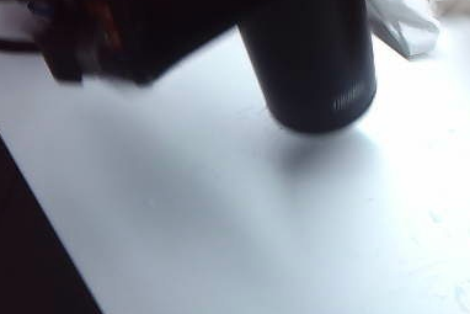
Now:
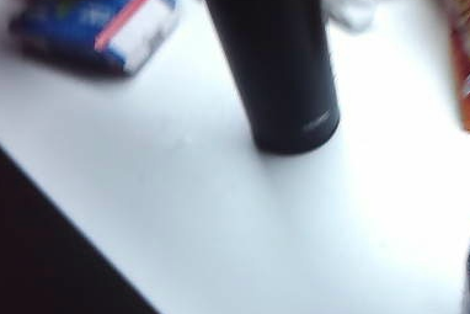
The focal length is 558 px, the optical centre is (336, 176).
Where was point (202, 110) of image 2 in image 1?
[224, 133]
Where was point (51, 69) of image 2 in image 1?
hidden
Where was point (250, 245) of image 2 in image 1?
[255, 313]
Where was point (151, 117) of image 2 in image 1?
[167, 134]
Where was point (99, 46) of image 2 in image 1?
hidden
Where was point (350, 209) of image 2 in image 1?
[377, 285]
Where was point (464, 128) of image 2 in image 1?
out of view
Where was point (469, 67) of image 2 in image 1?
out of view
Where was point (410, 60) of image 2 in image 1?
out of view
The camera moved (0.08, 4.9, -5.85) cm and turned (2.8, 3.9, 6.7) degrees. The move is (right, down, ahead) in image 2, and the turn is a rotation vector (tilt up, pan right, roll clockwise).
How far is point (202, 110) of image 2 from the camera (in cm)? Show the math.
In image 1: (224, 133)
Lens distortion: small
With the camera's turn undone = (224, 133) rotated by (-2.8, -3.9, -6.7) degrees = (181, 176)
Shift in y = 176 − 110 = 66 px
Pixels from centre = 176 − 176 = 0 px
Depth = (focal length × move down − pixels from centre × move ahead) / shift = (558 × 4.9 − 0 × (-5.85)) / 66 = (2734.2 − 0) / 66 = 2734.2 / 66 = 41.4 cm
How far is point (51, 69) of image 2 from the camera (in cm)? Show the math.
In image 1: hidden, so can't triangulate
Depth by eye ≈ 46.4 cm
